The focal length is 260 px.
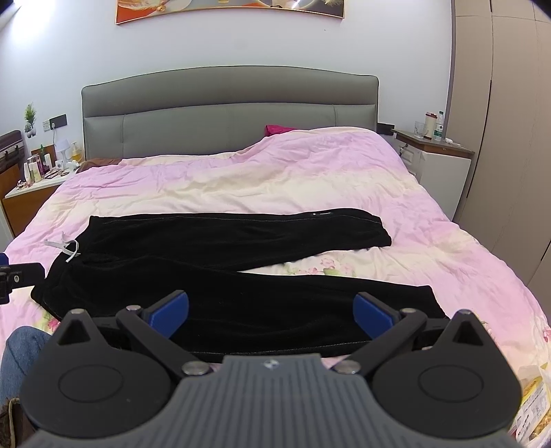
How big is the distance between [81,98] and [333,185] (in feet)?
5.346

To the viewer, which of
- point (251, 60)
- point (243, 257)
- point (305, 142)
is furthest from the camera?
point (251, 60)

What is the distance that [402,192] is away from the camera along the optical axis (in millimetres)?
910

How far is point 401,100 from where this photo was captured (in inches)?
60.51

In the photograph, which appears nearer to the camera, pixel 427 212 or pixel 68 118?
pixel 427 212

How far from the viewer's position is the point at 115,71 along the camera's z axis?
3.758 feet

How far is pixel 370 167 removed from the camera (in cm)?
103.8

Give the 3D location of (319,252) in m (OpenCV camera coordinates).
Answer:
(0.110, 0.052, 0.634)

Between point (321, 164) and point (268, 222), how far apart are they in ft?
1.497

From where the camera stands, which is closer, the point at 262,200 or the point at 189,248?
the point at 189,248

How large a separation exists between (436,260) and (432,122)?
4.201ft

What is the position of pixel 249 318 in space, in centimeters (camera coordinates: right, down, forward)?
(-4.7, 16.4, 46.6)

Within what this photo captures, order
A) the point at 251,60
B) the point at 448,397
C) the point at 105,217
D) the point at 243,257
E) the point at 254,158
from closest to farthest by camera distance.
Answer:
1. the point at 448,397
2. the point at 243,257
3. the point at 105,217
4. the point at 254,158
5. the point at 251,60

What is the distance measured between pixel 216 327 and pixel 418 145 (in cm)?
157.0

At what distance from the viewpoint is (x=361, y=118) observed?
4.690ft

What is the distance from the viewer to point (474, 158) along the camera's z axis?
144.1cm

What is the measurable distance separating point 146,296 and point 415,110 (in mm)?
2034

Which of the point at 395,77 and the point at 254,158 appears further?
the point at 395,77

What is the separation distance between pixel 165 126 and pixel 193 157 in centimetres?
28.7

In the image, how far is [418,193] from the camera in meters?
0.891

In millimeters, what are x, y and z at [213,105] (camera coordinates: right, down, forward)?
(-341, -700, 1287)

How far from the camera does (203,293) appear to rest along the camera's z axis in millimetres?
505

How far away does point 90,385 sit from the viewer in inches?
1.63
